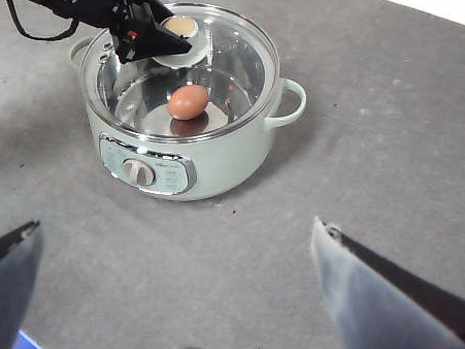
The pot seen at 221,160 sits 39cm from the gripper's fingertips.
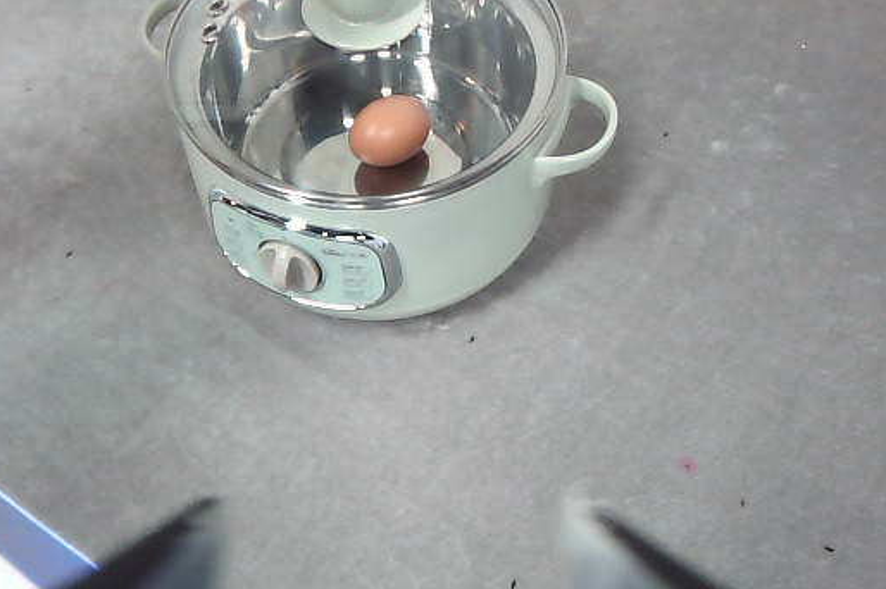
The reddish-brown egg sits 42cm from the gripper's fingertips.
